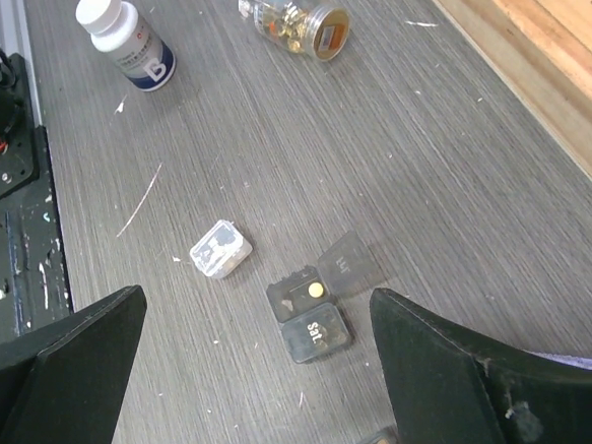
gripper-closest of the white pill bottle at pixel [121, 35] and the yellow pill at pixel [315, 290]: The yellow pill.
